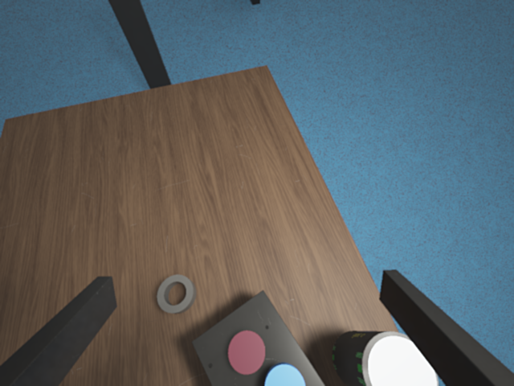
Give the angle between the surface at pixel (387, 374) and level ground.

0°

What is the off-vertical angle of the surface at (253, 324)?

90°

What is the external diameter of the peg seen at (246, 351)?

4.1 cm

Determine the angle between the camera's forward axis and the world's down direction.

29°

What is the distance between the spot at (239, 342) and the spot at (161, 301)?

13.7 cm

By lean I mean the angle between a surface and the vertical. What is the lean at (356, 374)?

0°

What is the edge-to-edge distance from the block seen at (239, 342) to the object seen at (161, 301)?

4.6 cm

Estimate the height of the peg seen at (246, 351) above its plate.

0.8 cm

